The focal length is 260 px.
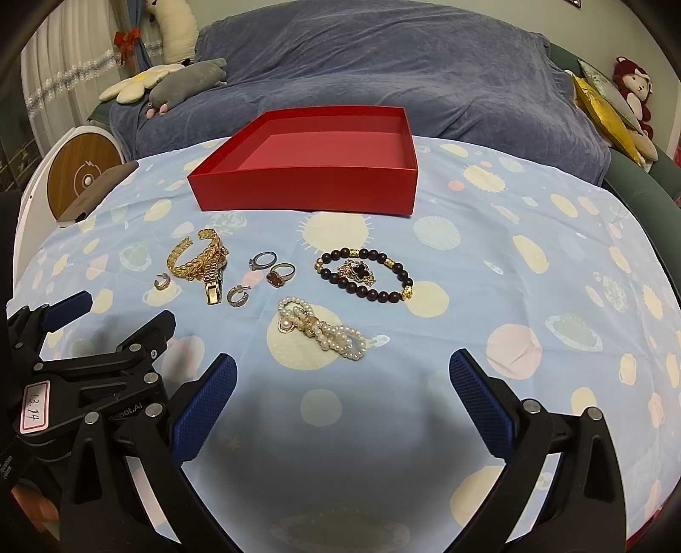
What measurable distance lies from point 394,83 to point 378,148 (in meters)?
0.615

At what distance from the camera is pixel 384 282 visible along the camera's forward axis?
7.87 inches

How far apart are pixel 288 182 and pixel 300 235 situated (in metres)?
0.053

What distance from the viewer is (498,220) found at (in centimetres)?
24.2

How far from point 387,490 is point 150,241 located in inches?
12.94

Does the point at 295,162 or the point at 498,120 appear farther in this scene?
the point at 498,120

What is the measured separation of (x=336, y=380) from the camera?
15.1 centimetres

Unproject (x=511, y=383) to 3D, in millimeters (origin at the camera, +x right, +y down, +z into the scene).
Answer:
(114, 72, 138)

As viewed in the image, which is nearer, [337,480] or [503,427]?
[503,427]

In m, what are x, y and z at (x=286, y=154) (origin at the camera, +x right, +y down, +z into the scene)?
(-0.080, -0.180, 0.353)

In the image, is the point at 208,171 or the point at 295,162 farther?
the point at 295,162

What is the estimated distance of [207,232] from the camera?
23.9cm

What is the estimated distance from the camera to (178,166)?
378mm

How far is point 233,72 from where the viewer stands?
1.012 metres

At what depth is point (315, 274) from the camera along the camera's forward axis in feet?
0.678

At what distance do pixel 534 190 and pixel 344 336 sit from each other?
0.346m

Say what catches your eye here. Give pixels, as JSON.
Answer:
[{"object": "dark bead bracelet", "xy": [366, 276]}, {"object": "pearl bracelet", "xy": [321, 328]}]

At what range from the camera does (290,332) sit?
0.174 meters
